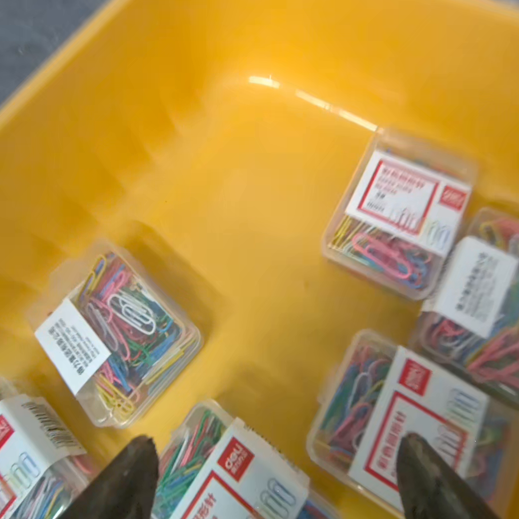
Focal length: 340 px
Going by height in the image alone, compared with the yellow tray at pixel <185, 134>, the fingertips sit lower.
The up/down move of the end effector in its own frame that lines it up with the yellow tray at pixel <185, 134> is 6.1 cm up.
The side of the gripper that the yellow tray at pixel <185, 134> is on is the left.
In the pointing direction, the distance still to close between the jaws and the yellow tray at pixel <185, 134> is 14.6 cm.
